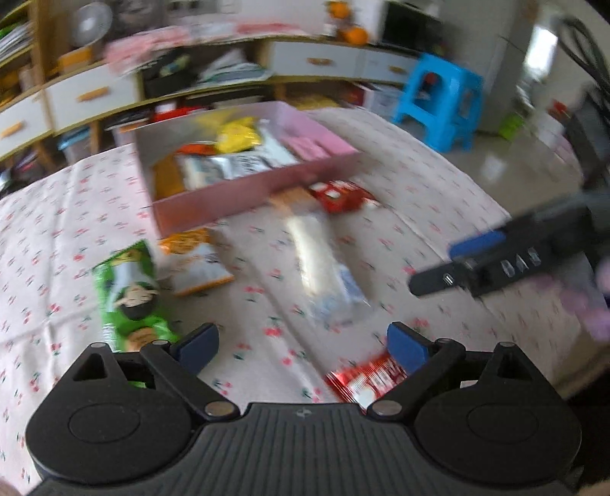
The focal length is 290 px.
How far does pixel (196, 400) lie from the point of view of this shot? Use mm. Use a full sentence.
From the viewpoint of this photo, pixel (196, 400) is 62 mm away.

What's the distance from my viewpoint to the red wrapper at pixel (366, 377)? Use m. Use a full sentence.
The red wrapper at pixel (366, 377) has a depth from the camera of 0.180 m.

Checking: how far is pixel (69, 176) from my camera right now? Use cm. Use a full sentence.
Looking through the camera, pixel (69, 176) is about 31.1 cm away.

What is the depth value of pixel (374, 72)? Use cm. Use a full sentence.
Looking through the camera, pixel (374, 72) is about 119.1 cm away.

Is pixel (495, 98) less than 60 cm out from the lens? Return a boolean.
False

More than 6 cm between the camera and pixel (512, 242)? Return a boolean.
True

